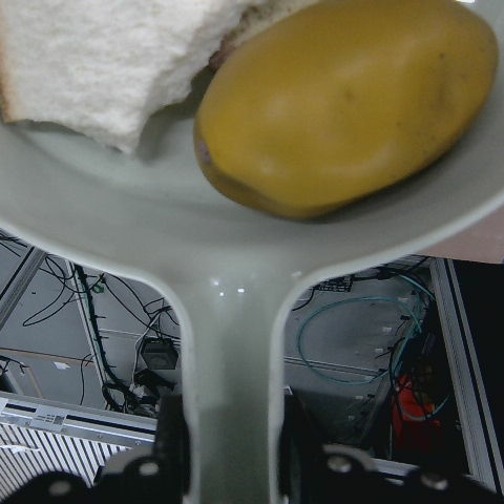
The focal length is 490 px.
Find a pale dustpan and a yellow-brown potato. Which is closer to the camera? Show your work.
Pale dustpan: at (173, 210), depth ≈ 17.9 cm
Yellow-brown potato: at (345, 100), depth ≈ 12.8 cm
Depths: 12.8 < 17.9
Answer: yellow-brown potato
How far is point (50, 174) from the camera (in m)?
0.174
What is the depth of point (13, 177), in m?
0.158
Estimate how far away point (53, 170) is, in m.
0.178
